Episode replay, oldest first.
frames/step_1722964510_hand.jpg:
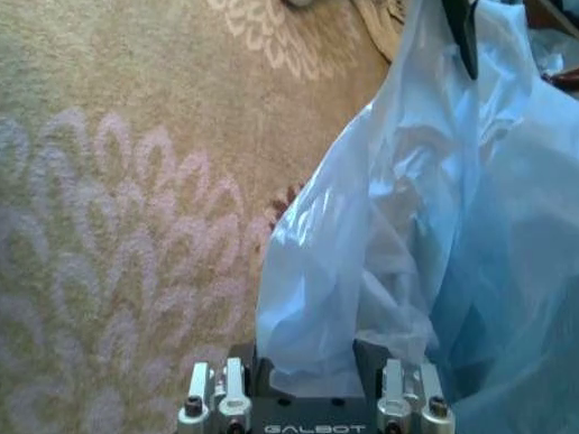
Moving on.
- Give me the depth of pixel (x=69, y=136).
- 43.8cm
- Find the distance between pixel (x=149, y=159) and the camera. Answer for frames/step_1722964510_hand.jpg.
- 48.1cm
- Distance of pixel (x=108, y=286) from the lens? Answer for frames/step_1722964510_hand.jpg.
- 39.2cm
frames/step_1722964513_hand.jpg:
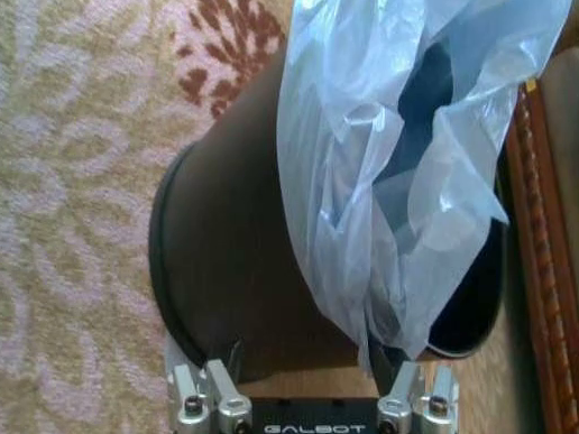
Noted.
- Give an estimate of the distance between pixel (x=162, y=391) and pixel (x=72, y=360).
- 8.6cm
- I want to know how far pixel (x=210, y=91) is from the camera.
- 47.2cm
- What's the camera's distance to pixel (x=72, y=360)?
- 31.8cm
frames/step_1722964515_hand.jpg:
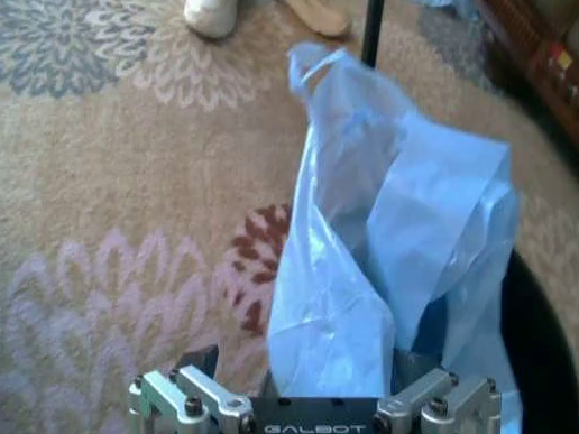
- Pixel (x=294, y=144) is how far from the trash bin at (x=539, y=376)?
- 50.8cm
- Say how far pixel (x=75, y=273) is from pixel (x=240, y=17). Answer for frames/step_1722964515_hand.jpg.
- 60.7cm
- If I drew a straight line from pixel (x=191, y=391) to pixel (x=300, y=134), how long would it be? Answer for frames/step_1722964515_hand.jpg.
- 63.8cm
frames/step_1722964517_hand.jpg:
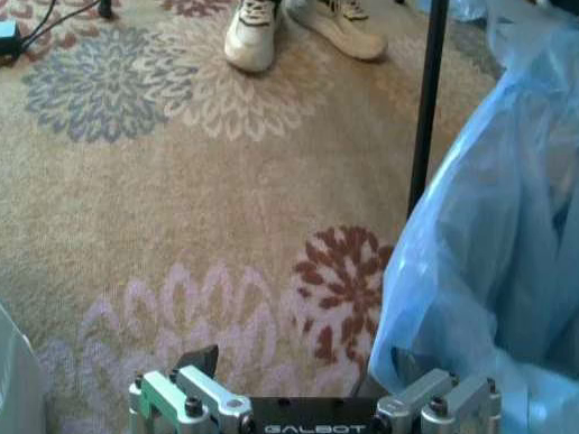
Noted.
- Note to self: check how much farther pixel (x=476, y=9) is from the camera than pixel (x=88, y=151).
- 51.1cm
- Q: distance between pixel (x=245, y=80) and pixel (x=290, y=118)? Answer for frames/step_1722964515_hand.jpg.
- 11.9cm
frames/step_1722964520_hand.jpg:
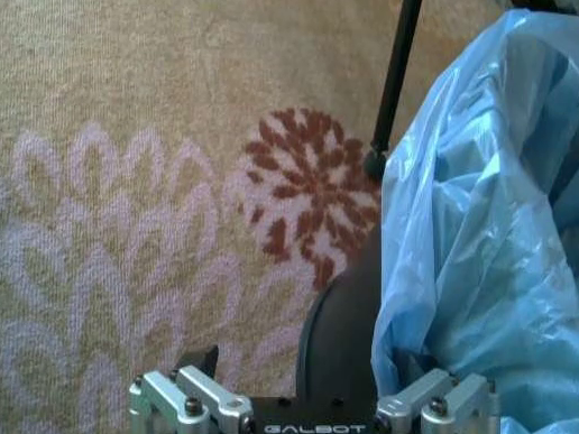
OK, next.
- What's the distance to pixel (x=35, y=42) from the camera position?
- 43.9cm
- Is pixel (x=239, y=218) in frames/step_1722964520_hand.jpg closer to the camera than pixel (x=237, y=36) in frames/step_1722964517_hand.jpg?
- yes
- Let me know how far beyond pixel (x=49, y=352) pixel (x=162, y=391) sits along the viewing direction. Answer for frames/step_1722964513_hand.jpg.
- 5.2cm
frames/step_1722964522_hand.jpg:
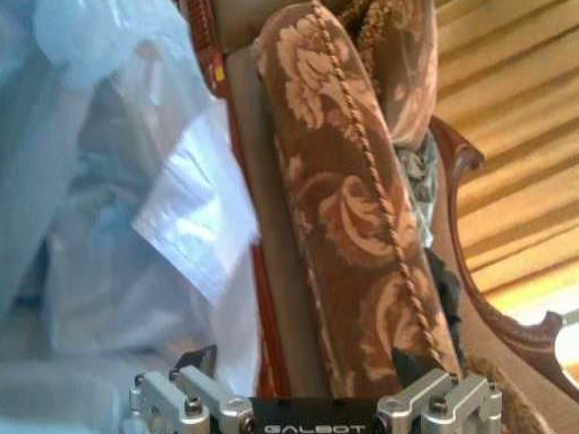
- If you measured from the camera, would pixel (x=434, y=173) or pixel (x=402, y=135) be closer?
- pixel (x=402, y=135)
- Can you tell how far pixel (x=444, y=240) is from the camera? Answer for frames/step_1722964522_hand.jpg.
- 147.2cm
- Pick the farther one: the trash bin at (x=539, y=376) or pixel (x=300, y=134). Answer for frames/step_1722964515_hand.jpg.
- pixel (x=300, y=134)
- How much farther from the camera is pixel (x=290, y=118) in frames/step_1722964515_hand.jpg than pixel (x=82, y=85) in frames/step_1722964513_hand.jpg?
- 38.9cm
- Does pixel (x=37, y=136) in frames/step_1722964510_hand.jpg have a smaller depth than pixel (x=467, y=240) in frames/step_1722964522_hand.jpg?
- yes
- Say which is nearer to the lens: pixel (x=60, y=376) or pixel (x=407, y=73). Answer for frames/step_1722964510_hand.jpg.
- pixel (x=407, y=73)
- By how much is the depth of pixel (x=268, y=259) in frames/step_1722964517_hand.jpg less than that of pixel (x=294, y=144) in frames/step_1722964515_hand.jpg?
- 15.7cm
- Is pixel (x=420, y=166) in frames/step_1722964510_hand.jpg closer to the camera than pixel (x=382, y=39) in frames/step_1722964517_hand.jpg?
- yes
